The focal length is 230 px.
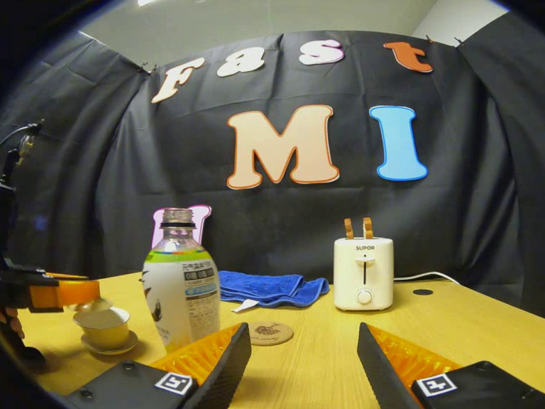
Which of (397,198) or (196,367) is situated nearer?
(196,367)

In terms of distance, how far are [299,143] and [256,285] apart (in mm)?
570

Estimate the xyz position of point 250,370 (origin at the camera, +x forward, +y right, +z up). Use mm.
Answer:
(222, -40, -241)

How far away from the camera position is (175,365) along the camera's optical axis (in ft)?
0.263

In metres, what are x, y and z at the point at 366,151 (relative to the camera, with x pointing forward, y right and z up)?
(0.744, 0.327, 0.223)

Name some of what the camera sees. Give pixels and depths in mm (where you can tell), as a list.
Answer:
- white toaster [363, 273]: 412 mm
- teacup [103, 326]
- water bottle [182, 284]
- wooden table [493, 338]
- round coaster [270, 333]: 336 mm
- folded blue towel [273, 287]: 597 mm

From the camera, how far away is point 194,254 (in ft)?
0.555

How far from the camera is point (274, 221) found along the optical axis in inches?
31.48

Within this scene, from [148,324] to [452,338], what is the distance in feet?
1.814

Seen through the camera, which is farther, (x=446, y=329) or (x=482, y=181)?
(x=482, y=181)

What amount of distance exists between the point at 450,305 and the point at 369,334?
44.4 centimetres

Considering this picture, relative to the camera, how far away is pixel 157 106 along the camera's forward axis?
1099 millimetres

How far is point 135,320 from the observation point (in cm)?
34.9

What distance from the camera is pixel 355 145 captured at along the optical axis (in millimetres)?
757

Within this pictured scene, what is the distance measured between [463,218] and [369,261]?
534mm

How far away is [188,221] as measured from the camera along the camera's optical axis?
185 mm

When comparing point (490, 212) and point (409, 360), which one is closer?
point (409, 360)

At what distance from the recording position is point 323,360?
0.238 meters
